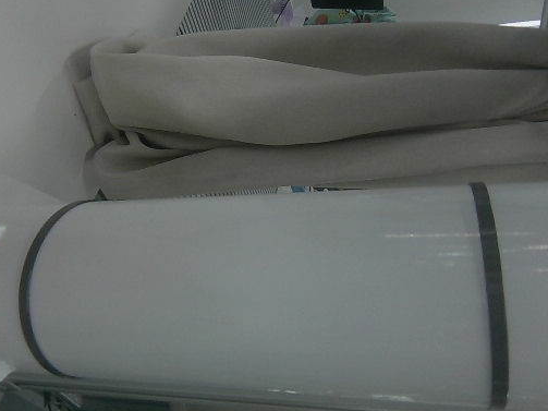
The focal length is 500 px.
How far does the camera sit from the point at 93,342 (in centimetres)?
29.6

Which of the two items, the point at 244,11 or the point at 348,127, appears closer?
the point at 348,127

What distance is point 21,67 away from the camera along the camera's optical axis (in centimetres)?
56.5

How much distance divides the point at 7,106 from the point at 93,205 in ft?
0.94

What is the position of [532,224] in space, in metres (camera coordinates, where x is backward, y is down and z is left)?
(-0.246, 0.009, -0.123)

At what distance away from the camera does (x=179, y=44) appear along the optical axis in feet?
2.25

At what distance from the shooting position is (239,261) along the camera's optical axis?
275mm

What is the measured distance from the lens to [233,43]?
67.8 centimetres

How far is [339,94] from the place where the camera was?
611mm

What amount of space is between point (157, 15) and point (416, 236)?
79.8 cm

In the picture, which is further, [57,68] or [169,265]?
[57,68]

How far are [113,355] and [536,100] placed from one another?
572 millimetres

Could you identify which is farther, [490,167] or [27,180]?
[490,167]

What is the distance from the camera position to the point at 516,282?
0.23 metres

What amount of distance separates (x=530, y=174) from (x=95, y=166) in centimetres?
55.7

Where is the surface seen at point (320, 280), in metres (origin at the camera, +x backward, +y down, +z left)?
(-0.259, 0.038, -0.024)

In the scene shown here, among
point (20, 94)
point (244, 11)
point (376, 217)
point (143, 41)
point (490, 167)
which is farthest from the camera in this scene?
point (244, 11)

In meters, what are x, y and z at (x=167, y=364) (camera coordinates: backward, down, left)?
(-0.293, 0.092, 0.062)

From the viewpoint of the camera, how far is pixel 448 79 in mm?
619

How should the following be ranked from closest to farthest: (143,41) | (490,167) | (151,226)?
1. (151,226)
2. (490,167)
3. (143,41)

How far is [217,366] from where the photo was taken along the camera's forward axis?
0.28 meters

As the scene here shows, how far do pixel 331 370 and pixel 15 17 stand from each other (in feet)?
1.74

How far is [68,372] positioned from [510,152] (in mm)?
527
